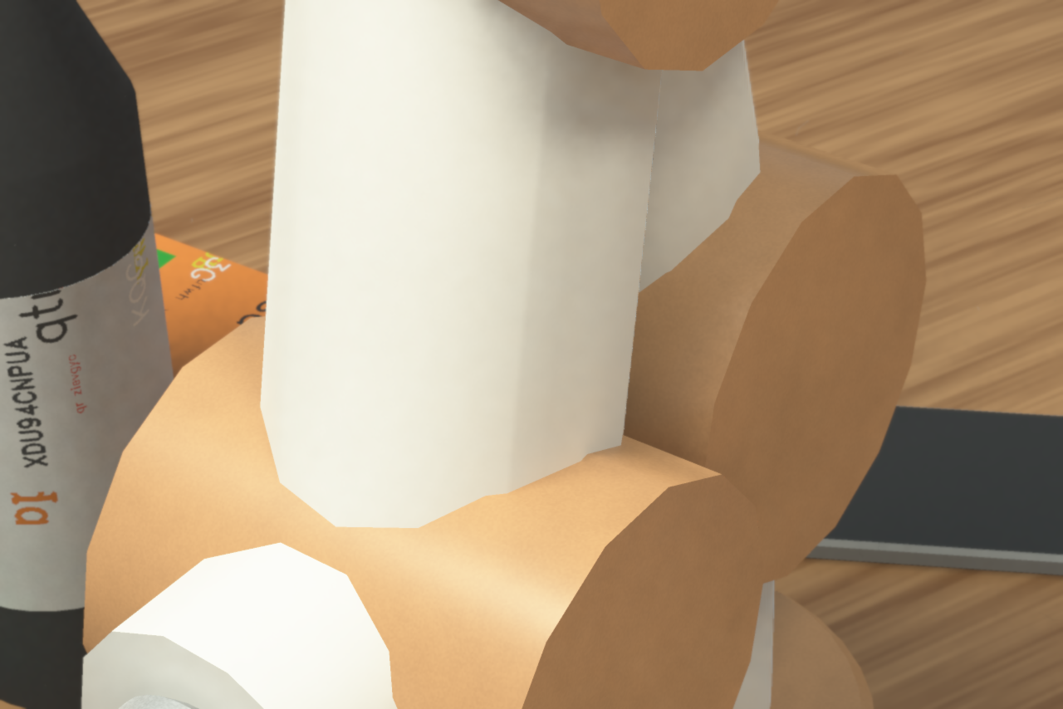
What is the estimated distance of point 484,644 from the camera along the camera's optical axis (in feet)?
1.809

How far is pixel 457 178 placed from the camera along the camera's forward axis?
1.785ft

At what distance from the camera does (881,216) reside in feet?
2.131

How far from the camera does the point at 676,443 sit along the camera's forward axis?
61.5cm

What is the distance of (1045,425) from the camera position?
900mm

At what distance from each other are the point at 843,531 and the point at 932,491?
36mm

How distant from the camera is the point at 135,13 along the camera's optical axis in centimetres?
117.1

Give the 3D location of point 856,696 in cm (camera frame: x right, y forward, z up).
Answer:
(9.1, 75.7, -9.5)

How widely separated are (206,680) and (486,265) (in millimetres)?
103

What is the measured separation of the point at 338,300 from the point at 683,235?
9.2 centimetres

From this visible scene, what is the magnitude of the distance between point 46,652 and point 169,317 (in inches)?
4.78

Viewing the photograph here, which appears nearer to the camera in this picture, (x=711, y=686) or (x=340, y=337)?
(x=340, y=337)

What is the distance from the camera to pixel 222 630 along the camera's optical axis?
55.7 centimetres

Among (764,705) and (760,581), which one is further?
(764,705)

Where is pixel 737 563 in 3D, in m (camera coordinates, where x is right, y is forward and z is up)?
(0.046, 0.611, -0.047)

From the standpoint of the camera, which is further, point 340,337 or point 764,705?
point 764,705

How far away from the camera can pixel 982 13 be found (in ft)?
3.769

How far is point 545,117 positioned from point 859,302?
140 millimetres

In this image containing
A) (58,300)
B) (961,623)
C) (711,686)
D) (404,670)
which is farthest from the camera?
(961,623)

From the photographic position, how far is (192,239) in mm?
1023

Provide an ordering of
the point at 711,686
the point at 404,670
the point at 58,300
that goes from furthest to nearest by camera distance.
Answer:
the point at 58,300
the point at 711,686
the point at 404,670

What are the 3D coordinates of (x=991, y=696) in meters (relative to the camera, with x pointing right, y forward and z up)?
(0.137, 0.806, -0.102)

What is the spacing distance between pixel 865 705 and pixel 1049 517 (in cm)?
13.5
